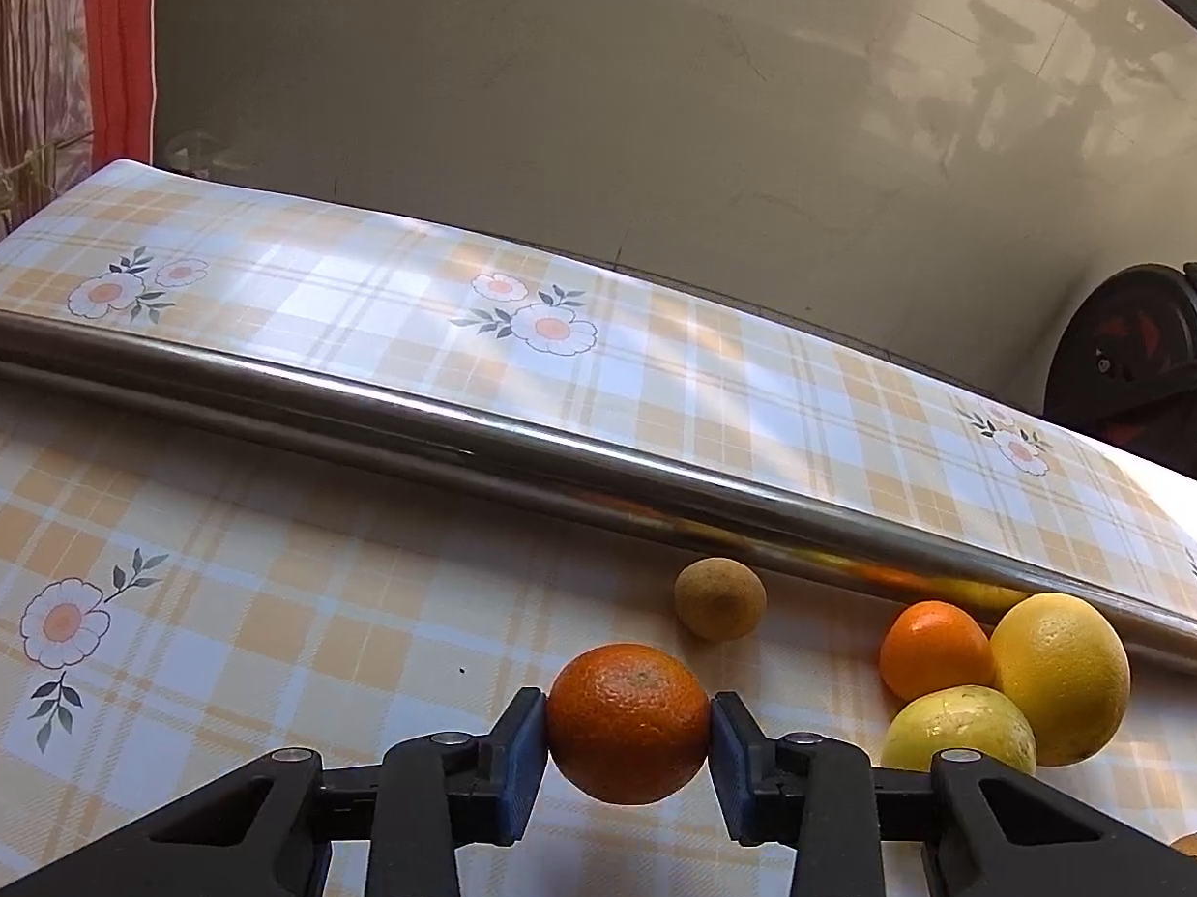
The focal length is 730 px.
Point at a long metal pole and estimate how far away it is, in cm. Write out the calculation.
Pixel: (344, 420)
Endpoints: (632, 535), (652, 454)
Apparent size = sqrt((652 - 632)^2 + (535 - 454)^2) = 83 px
Real size ≈ 2.7 cm
Depth = focal length * real size / apparent size = 730 * 2.7 / 83 = 23.7 cm
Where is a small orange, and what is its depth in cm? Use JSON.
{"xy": [628, 717], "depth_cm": 13.1}
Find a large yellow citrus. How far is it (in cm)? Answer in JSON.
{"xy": [1059, 651], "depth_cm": 20.2}
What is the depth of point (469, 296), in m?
0.318
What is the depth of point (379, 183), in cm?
122.6
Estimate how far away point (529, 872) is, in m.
0.166
